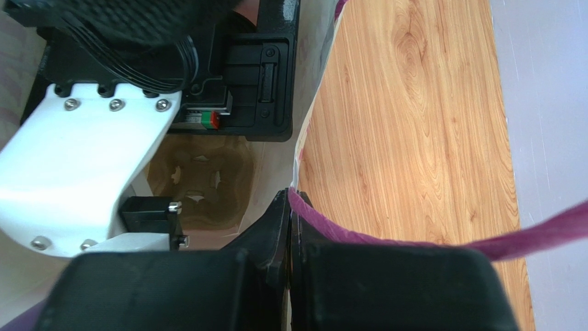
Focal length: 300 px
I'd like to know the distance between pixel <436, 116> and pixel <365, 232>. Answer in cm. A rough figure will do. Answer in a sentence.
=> It comes to 20 cm.
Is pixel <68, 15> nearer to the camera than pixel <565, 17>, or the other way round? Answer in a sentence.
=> It looks like pixel <68, 15> is nearer.
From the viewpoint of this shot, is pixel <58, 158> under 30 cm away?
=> Yes.
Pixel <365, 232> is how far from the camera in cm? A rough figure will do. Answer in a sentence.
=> The depth is 41 cm.
